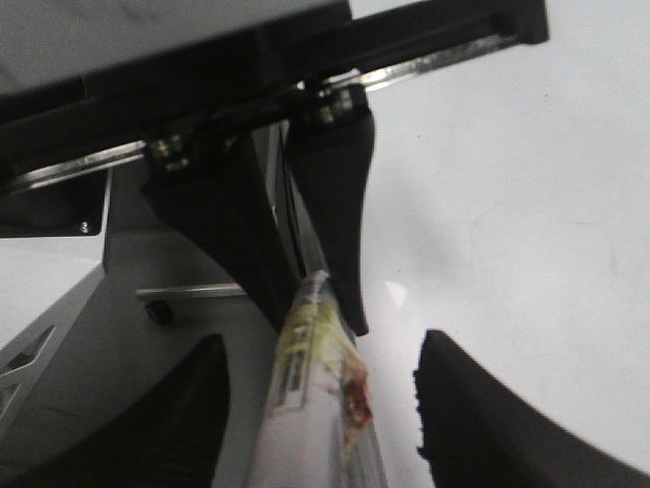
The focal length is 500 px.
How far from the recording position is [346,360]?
0.113 m

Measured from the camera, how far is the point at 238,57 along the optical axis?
0.305 ft

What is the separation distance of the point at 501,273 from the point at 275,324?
0.444ft

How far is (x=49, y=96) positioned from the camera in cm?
10.5

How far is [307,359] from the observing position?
108 mm

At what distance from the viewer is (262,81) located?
9.8cm

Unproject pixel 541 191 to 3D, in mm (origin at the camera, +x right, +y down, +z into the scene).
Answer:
(107, -21, 252)

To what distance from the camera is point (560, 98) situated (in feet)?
0.882

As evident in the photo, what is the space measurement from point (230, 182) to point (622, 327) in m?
0.178

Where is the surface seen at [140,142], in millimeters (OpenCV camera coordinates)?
(-44, -21, 116)

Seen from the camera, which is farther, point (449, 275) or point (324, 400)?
point (449, 275)

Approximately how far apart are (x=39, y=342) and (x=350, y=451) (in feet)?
1.395

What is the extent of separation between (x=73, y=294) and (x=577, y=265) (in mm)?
383

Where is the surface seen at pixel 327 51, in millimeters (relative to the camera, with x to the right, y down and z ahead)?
(0, -36, 100)

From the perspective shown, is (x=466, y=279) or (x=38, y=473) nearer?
(x=38, y=473)

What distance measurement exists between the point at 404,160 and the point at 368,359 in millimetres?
122

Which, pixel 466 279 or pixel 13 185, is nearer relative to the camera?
pixel 13 185

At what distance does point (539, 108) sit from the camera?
0.273 m

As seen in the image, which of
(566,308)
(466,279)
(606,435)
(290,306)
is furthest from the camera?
(466,279)

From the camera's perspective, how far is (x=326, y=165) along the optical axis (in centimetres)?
12.2

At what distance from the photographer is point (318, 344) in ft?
0.370

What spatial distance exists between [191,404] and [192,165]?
56 millimetres

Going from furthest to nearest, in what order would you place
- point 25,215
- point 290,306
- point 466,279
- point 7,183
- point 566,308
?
1. point 25,215
2. point 466,279
3. point 566,308
4. point 290,306
5. point 7,183
